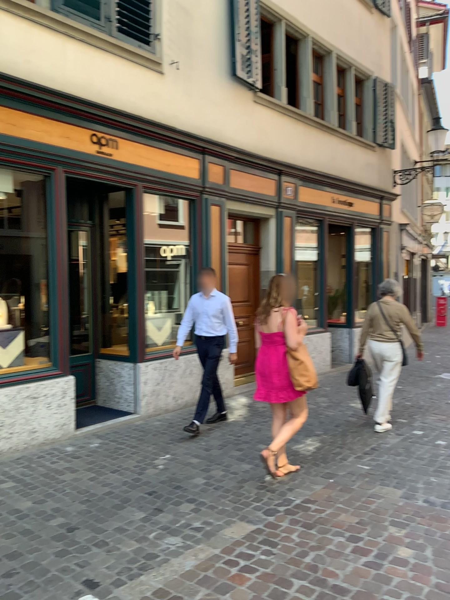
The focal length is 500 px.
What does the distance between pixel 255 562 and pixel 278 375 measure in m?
1.49

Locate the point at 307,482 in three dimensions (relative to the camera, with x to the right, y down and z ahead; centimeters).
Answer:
(65, 147, 400)

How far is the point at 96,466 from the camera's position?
434 centimetres

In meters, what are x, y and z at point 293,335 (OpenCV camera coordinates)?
(0.54, 0.30, 4.04)

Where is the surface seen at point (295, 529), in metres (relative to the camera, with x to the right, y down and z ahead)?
(0.45, 1.49, 3.22)

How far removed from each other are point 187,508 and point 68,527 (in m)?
0.81

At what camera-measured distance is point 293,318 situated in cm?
405

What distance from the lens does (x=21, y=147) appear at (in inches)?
184

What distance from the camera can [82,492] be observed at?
3.82 m

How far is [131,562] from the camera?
2.88 m

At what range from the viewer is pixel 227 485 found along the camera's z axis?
398 cm

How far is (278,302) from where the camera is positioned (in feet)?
13.6

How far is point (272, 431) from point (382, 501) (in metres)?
1.05

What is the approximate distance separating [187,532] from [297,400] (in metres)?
1.41

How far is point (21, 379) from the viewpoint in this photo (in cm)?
491

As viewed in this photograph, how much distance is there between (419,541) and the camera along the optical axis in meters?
3.05
